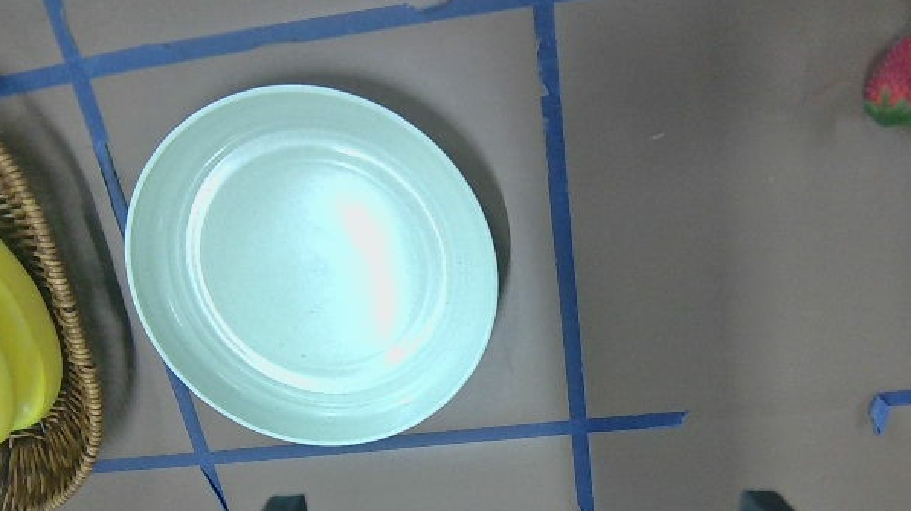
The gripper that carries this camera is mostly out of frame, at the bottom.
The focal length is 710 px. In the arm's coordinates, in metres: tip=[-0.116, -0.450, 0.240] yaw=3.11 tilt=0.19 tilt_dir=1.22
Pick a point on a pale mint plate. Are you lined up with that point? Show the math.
Pale mint plate: pixel (313, 276)
Where the gripper would land: (527, 237)
Offset right in the picture ≈ -0.117 m
Offset up in the picture ≈ -0.021 m
Picture right, in the arm's axes = (cos(yaw), sin(yaw)) = (cos(3.11), sin(3.11)) = (-1.000, 0.032)
Picture up, in the arm's axes = (-sin(yaw), cos(yaw)) = (-0.032, -1.000)
Move = offset right × picture right + offset up × picture up = -0.117 × (-1.000, 0.032) + (-0.021) × (-0.032, -1.000) = (0.118, 0.017) m
Goal = tip + move = (-0.116, -0.450) + (0.118, 0.017) = (0.002, -0.433) m
Length of the move = √(0.118² + 0.017²) = 0.119 m
Lined up (within 0.02 m)? 0.119 ≥ 0.02, so no
